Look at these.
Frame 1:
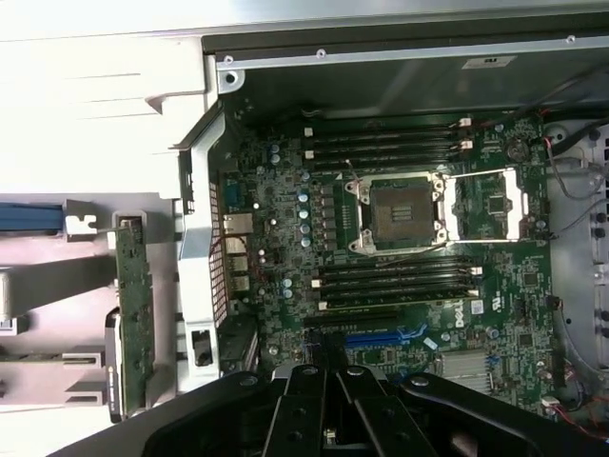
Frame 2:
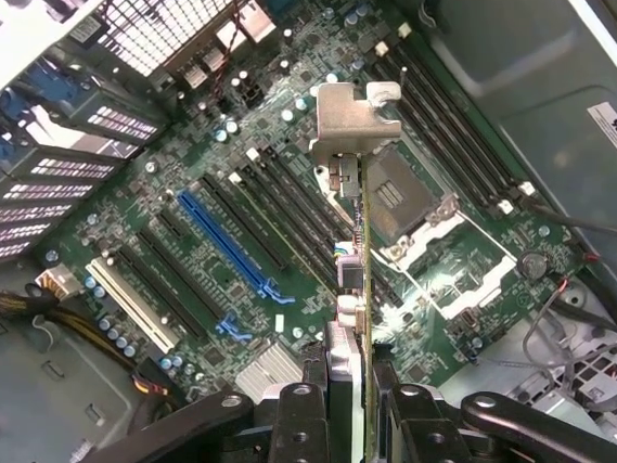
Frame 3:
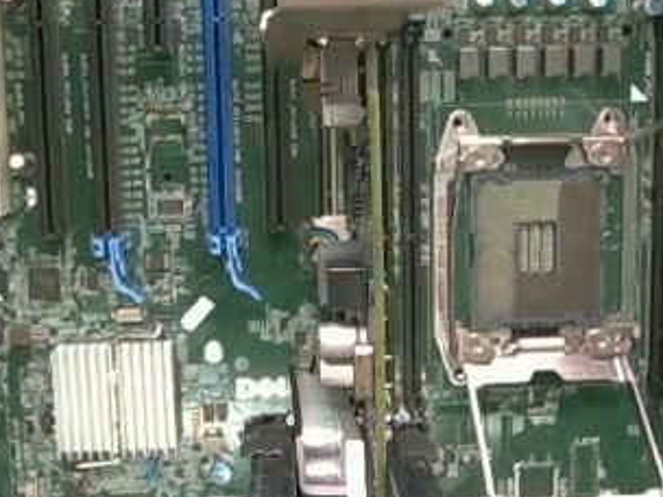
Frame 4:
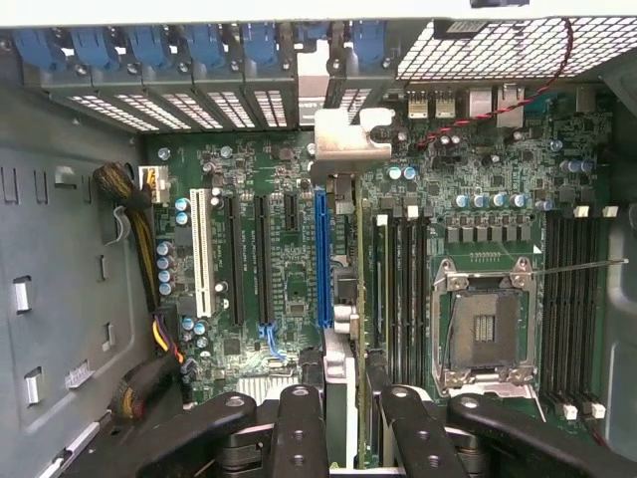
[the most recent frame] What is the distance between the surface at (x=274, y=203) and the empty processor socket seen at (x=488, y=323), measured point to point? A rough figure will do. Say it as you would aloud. one hundred seventy-five millimetres
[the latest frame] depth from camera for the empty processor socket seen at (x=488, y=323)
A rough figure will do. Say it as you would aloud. two hundred eighty-one millimetres
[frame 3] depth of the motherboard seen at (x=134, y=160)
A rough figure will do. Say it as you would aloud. three hundred six millimetres
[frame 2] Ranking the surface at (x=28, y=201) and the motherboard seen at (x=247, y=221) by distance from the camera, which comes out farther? the motherboard seen at (x=247, y=221)
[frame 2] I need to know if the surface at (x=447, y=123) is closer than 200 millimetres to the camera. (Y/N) N
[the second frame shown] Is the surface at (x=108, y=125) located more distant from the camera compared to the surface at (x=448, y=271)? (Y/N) N
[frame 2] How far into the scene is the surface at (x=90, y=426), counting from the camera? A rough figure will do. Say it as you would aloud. two hundred sixty-four millimetres
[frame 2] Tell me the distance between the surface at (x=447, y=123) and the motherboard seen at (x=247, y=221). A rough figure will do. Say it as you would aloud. one hundred sixty-three millimetres
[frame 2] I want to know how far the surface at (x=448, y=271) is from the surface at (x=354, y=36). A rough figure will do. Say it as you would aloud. one hundred eighty-eight millimetres
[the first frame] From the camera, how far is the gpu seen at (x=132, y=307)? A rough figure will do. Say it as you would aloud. three hundred six millimetres
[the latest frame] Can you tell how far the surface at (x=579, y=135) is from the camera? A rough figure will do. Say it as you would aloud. two hundred seventy-three millimetres
